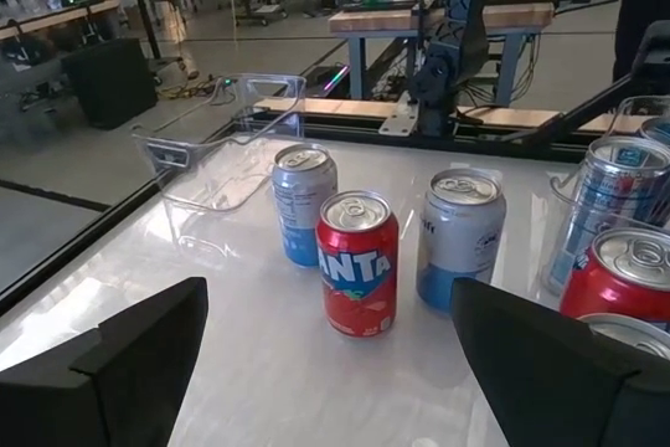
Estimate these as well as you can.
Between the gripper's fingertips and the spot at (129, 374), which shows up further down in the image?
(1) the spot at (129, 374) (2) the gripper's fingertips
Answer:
1
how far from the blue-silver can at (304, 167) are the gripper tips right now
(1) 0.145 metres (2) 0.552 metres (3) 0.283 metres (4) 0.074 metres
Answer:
3
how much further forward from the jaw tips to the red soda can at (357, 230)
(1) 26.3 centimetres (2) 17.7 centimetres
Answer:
2
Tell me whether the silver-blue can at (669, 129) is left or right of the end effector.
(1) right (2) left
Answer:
1
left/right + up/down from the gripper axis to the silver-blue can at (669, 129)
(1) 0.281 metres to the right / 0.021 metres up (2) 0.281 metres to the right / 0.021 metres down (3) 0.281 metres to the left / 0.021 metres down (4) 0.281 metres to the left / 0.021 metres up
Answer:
1
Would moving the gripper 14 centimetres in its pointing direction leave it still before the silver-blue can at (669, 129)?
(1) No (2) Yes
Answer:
2
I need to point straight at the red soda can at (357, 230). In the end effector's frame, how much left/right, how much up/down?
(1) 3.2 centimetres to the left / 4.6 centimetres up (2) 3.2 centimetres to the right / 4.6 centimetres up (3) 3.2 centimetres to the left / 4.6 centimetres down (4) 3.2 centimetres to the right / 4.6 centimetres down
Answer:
4
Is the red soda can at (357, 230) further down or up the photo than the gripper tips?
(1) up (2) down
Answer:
1
